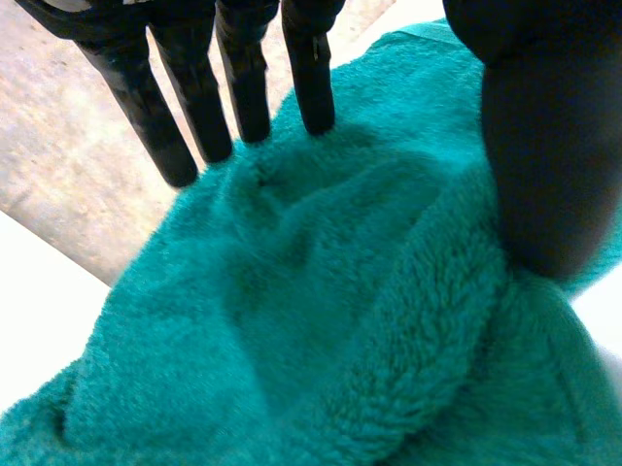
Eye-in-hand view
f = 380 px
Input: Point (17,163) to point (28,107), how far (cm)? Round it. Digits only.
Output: 6
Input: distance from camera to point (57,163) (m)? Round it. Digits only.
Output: 0.44
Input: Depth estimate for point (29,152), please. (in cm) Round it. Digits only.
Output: 42
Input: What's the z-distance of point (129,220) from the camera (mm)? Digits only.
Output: 482
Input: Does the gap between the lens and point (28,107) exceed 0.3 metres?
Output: yep
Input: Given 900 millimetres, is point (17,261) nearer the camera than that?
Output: yep
